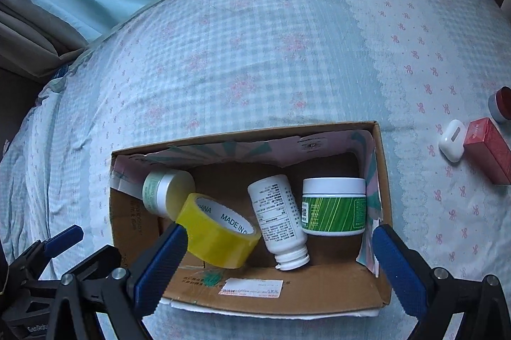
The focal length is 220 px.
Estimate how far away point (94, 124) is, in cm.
38.5
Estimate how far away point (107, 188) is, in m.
0.342
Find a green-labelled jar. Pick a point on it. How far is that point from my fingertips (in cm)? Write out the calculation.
Where the fingertips would meet: at (280, 224), depth ~ 12.9 cm
Green-labelled jar: at (334, 204), depth ~ 19.6 cm
Ahead = object depth - fingertip depth = 19.6 - 12.9 = 6.7 cm
Right of the fingertips ~ 5.1 cm
Down from the fingertips ~ 0.1 cm
Total distance = sqrt(ahead**2 + right**2 + down**2) = sqrt(6.7**2 + 5.1**2 + 0.1**2) = 8.4 cm
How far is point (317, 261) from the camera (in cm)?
24.4
